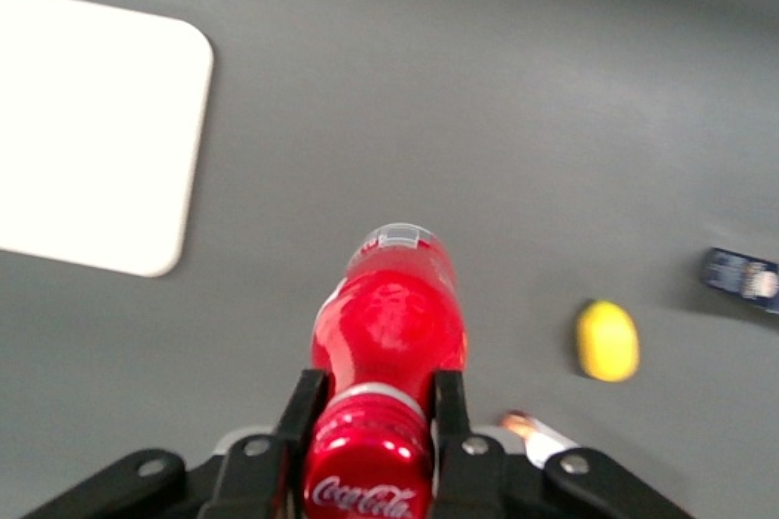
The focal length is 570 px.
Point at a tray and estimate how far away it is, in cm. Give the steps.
Pixel: (61, 138)
Edges: (28, 254), (76, 0)
Span in the image = sqrt((76 - 28)^2 + (254 - 0)^2) = 258 px
Actual span: about 25.9 cm
Distance = focal length * actual span / span in the image = 570 * 25.9 / 258 = 57.2 cm
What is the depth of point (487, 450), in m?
0.106
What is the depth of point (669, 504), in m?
0.091
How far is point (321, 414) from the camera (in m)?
0.140
